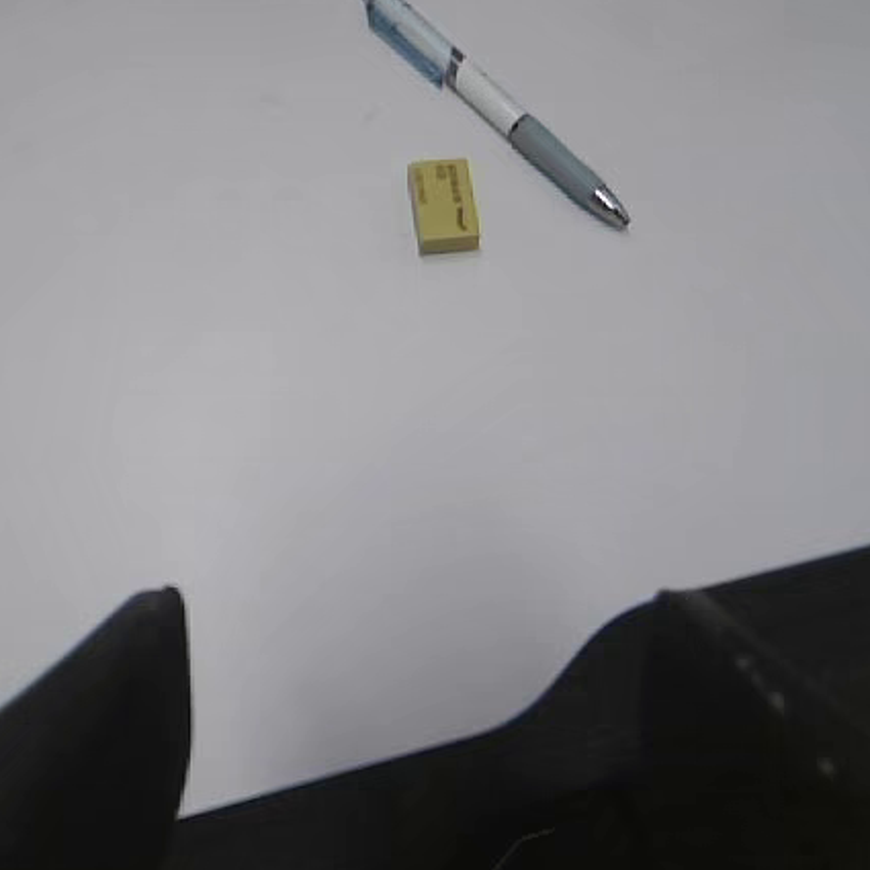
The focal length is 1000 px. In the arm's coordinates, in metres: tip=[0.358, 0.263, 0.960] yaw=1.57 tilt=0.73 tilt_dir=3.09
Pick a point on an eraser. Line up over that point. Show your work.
Eraser: pixel (443, 207)
Where the gripper would land: (365, 727)
Error right in the picture ≈ 0.023 m
Error up in the picture ≈ 0.174 m
Picture right, in the arm's axes = (cos(yaw), sin(yaw)) = (cos(1.57), sin(1.57)) = (0.001, 1.000)
Picture up, in the arm's axes = (-sin(yaw), cos(yaw)) = (-1.000, 0.001)
Move = error right * picture right + error up * picture up = 0.023 * (0.001, 1.000) + 0.174 * (-1.000, 0.001) = (-0.174, 0.023) m
Goal = tip + move = (0.358, 0.263) + (-0.174, 0.023) = (0.184, 0.286) m
Length of the move = sqrt((-0.174)^2 + 0.023^2) = 0.176 m
Lined up before moving (within 0.02 m)? 0.176 >= 0.02, so no
